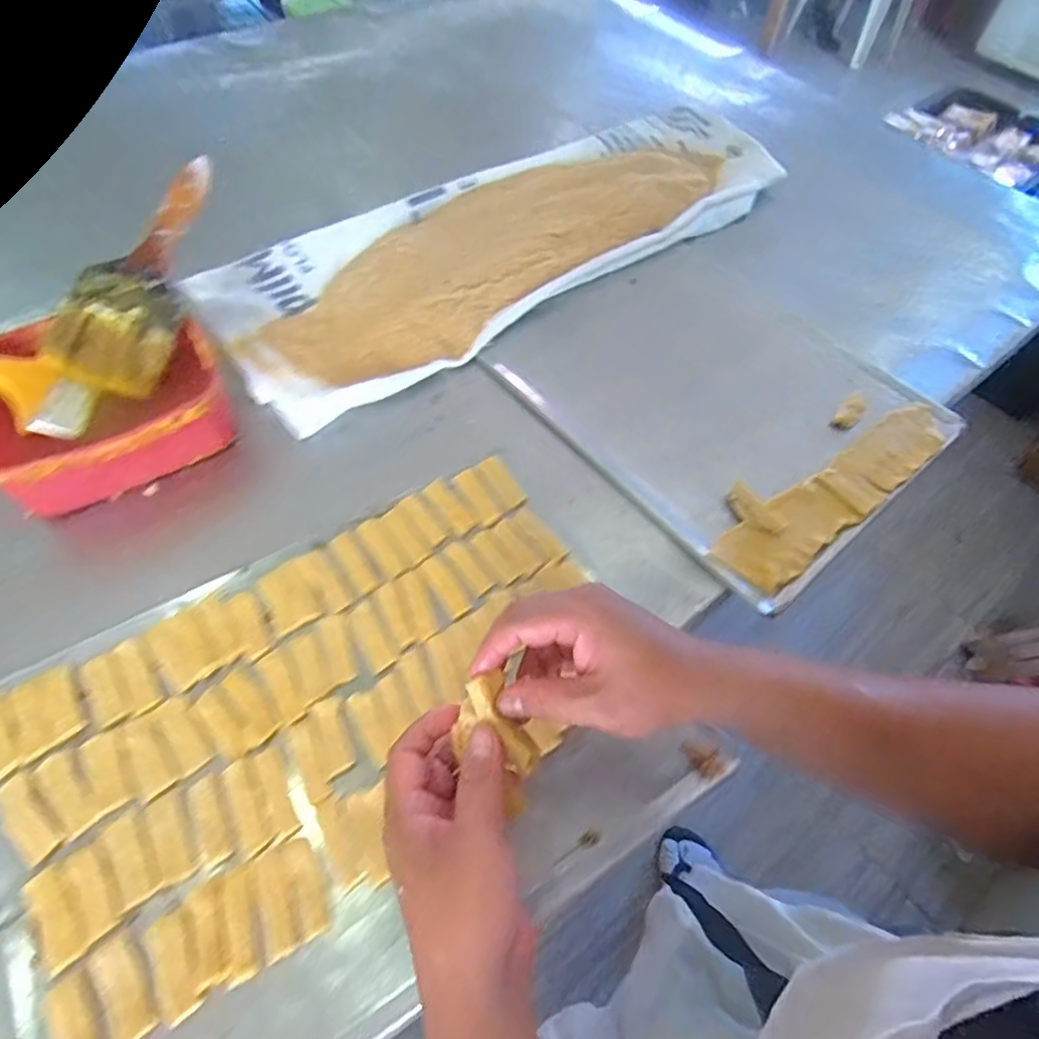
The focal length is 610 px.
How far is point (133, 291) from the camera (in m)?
0.541
